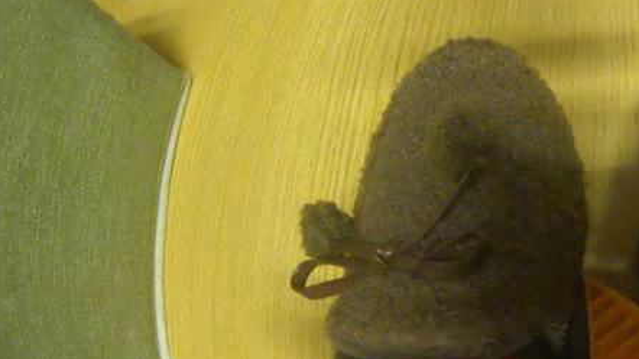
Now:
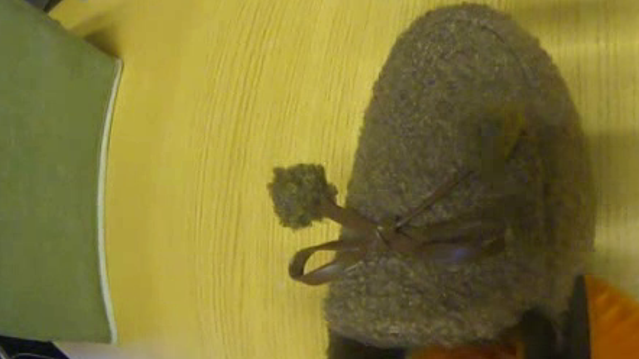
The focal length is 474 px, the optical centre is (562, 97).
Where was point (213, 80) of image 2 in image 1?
[346, 103]
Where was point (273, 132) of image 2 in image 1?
hidden
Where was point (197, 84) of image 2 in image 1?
[319, 107]
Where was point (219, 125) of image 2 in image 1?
[362, 160]
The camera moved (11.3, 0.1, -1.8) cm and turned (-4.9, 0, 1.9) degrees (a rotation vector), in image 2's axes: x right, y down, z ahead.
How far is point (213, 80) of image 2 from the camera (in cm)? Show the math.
In image 1: (346, 103)
Lens distortion: too large to triangulate
Depth by eye ~ 24.6 cm
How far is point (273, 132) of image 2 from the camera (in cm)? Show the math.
In image 1: hidden, so can't triangulate
Depth by eye ~ 22.5 cm
